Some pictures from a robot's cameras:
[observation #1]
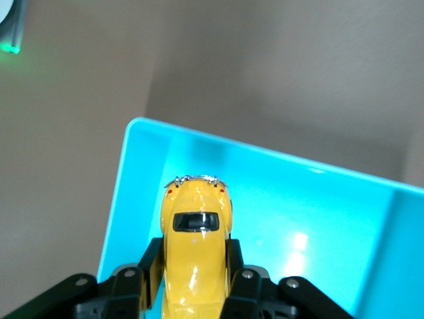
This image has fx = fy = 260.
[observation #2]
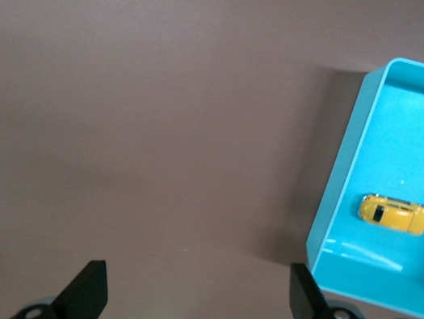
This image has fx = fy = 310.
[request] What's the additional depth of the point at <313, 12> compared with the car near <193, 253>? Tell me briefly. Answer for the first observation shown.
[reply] by 16.9 centimetres
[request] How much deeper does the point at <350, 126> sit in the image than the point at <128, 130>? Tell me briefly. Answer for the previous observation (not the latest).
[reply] 5.5 centimetres, approximately.
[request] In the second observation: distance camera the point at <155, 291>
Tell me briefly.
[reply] Close to 58.6 centimetres.
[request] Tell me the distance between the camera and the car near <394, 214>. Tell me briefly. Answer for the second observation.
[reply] The camera is 46.8 centimetres from the car near <394, 214>.
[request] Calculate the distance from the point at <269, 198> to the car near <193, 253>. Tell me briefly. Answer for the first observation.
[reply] Straight line: 20.9 centimetres.
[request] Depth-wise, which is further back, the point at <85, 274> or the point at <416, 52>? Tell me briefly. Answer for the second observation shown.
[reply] The point at <416, 52>, I'd say.
